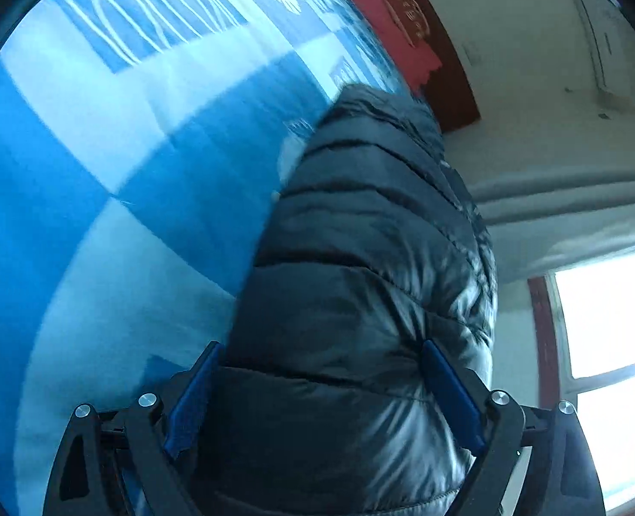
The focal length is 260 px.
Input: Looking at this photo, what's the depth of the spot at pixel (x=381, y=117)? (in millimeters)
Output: roughly 168 mm
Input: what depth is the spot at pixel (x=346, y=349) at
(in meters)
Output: roughly 0.086 m
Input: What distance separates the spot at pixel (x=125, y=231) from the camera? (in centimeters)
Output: roughly 7.8 cm
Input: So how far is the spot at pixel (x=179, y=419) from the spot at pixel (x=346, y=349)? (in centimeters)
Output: roughly 6.0 cm
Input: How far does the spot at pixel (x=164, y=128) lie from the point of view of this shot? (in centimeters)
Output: roughly 9.5 cm
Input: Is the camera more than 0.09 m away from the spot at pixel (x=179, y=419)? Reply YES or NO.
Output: NO
